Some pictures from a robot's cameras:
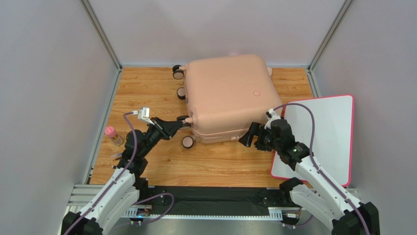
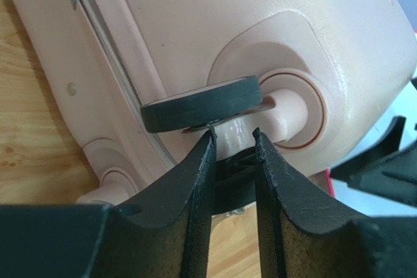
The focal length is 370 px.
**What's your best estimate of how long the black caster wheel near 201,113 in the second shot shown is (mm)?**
About 54 millimetres.

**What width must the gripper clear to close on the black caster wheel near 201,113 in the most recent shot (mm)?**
About 15 millimetres.

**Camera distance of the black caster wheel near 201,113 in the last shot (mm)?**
About 156 millimetres.

